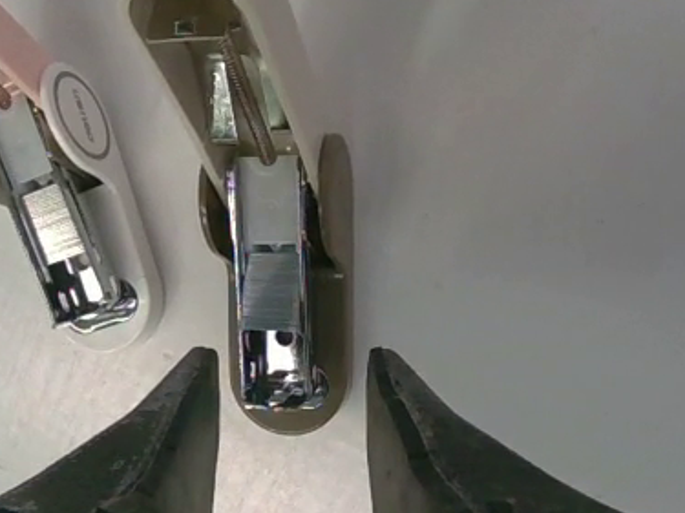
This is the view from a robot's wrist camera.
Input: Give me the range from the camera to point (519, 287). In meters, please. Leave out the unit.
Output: 0.171
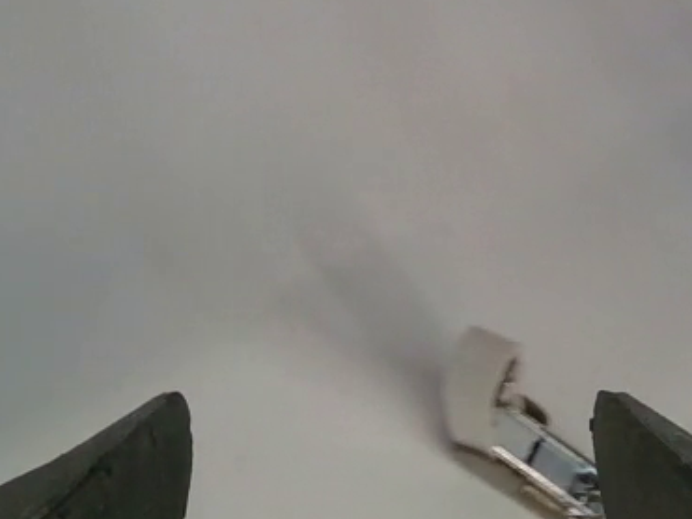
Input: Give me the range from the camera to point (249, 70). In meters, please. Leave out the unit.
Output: 0.303
